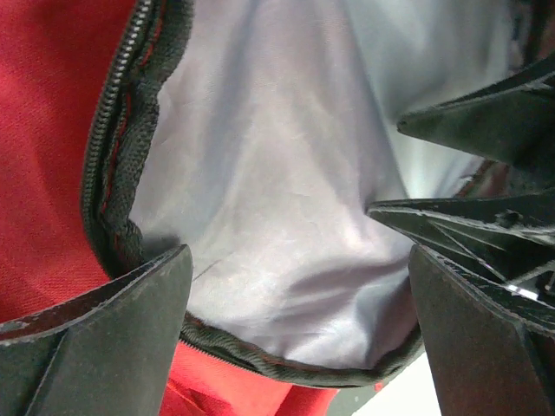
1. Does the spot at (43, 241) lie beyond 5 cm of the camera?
yes
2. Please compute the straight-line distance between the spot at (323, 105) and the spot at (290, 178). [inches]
about 1.5 in
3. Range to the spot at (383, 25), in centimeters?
about 20.1 cm
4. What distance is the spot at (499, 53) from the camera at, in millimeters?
about 252 mm
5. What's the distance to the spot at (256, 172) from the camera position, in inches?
about 6.7 in
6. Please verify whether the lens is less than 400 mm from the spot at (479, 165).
yes
